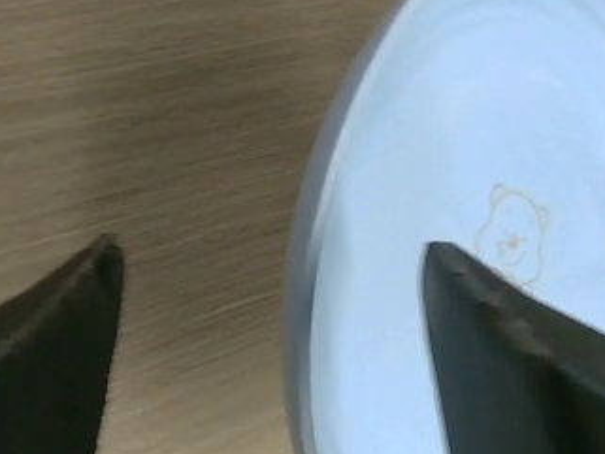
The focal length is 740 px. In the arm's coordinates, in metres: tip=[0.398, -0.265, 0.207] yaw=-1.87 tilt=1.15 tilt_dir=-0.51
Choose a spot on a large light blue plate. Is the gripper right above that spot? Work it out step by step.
Large light blue plate: pixel (539, 93)
Where the gripper would land: (279, 254)
Error right in the picture ≈ 0.096 m
Error up in the picture ≈ 0.055 m
Picture right, in the arm's axes = (cos(yaw), sin(yaw)) = (cos(-1.87), sin(-1.87)) = (-0.295, -0.956)
Picture up, in the arm's axes = (-sin(yaw), cos(yaw)) = (0.956, -0.295)
Move = error right × picture right + error up × picture up = 0.096 × (-0.295, -0.956) + 0.055 × (0.956, -0.295) = (0.024, -0.108) m
Goal = tip + move = (0.398, -0.265) + (0.024, -0.108) = (0.422, -0.373) m
Distance to move = √(0.024² + (-0.108)²) = 0.111 m
Lined up (within 0.02 m)? 0.111 ≥ 0.02, so no
